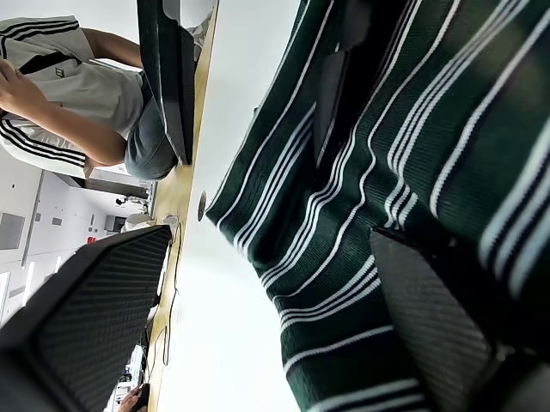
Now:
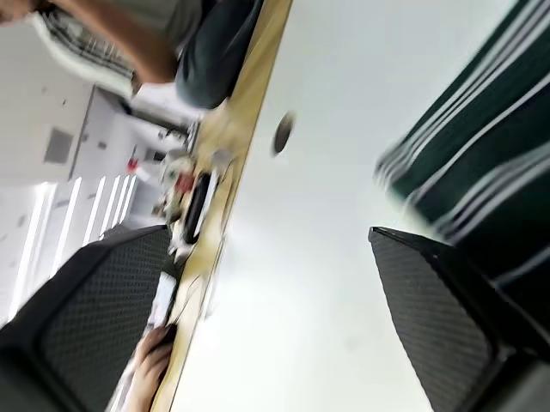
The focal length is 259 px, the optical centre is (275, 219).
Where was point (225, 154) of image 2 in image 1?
[174, 217]
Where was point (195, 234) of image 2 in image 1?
[158, 293]
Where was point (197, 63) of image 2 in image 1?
[142, 144]
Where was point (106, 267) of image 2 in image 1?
on the gripper
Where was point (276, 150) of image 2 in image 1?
[198, 219]
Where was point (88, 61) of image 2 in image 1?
[41, 157]
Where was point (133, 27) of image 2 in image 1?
[81, 125]
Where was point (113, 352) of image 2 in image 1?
on the gripper
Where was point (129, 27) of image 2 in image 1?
[77, 125]
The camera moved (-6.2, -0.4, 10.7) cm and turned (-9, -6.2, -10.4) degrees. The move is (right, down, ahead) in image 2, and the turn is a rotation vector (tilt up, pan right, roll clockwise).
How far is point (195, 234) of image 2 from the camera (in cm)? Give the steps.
In image 1: (158, 293)
Lens distortion: small
Without the rotation = (158, 293) rotated by (9, 6.2, 10.4) degrees = (186, 230)
Shift in x = 186 - 195 = -9 px, too small to triangulate
Depth ~ 65.4 cm
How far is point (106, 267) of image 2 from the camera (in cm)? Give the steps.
In image 1: it moves with the camera, so can't triangulate
Depth ~ 6.3 cm
